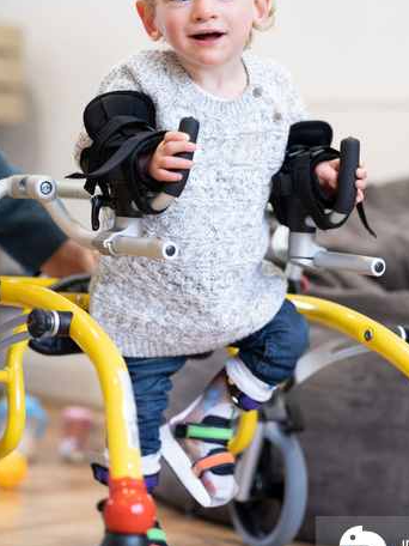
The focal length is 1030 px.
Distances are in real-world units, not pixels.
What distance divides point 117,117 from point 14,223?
1.45ft

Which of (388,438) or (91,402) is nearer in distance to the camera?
(388,438)

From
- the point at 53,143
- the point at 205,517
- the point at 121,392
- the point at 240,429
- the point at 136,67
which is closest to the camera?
the point at 121,392

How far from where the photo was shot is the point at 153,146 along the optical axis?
103cm

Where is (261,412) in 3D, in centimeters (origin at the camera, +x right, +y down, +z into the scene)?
(8, 20, 150)

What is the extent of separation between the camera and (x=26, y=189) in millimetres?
1112

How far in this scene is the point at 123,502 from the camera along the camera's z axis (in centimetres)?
90

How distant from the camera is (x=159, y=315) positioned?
114 cm

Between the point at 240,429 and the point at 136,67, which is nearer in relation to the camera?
the point at 136,67

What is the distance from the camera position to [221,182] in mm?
1134

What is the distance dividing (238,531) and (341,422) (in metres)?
0.23

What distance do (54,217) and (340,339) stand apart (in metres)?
0.47

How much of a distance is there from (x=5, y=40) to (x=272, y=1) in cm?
185

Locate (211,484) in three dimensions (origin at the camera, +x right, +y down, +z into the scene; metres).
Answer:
(0.01, 0.26, 1.27)

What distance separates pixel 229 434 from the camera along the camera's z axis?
130 centimetres

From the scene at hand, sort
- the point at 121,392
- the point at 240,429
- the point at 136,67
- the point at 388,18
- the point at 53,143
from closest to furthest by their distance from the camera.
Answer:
the point at 121,392 → the point at 136,67 → the point at 240,429 → the point at 388,18 → the point at 53,143

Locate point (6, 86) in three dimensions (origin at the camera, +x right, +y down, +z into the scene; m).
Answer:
(-0.58, -0.54, 3.00)

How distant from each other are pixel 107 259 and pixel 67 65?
201cm

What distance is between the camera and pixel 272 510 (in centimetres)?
155

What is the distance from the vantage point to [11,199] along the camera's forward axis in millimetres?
1464

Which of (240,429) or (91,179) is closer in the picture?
(91,179)

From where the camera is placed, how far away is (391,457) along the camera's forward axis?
1.60 metres

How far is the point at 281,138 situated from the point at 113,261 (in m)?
0.24
